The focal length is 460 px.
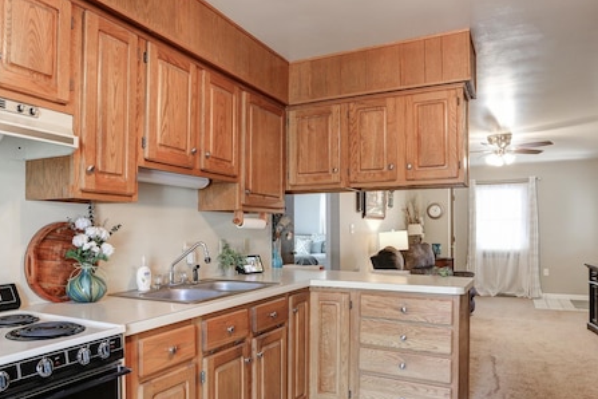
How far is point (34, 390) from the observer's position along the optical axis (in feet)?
4.26

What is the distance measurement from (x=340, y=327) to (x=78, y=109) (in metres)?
2.01

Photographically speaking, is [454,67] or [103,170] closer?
[103,170]

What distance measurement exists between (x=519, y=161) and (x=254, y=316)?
7.35 m

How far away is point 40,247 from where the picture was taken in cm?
199

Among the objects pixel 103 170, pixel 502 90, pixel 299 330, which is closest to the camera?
pixel 103 170

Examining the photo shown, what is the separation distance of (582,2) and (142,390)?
2.91 metres

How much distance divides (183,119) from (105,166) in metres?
0.58

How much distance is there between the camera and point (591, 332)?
560 cm

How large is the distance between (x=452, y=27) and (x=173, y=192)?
1.98 m

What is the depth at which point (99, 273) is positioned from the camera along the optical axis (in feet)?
7.42

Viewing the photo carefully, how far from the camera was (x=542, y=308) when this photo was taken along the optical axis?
720cm

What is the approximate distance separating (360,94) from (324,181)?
0.65 m

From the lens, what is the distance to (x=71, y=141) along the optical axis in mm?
1740

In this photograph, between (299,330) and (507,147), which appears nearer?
(299,330)

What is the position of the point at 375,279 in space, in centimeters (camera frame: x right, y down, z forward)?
(50, 53, 308)

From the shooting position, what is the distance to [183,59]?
245cm

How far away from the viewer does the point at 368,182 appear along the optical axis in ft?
10.8

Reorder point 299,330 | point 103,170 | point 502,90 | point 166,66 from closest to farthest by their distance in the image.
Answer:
point 103,170 < point 166,66 < point 299,330 < point 502,90

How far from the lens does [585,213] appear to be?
8.23 metres

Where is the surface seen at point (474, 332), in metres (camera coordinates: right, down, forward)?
(2.11, 1.61, 5.60)

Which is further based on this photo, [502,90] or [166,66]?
[502,90]

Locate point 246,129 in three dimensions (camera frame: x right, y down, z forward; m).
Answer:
(-0.34, -0.45, 3.00)
